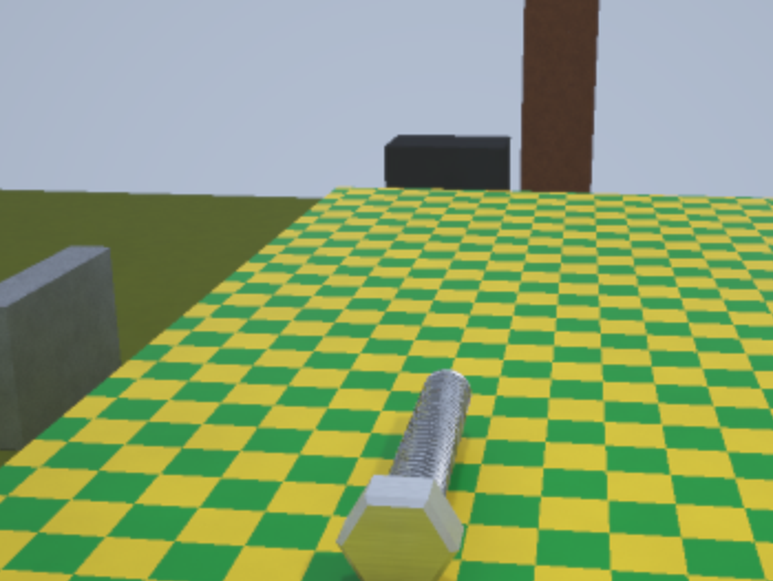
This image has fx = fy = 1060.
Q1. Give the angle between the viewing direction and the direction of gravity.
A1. 74°

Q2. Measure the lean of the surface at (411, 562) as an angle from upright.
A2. 0°

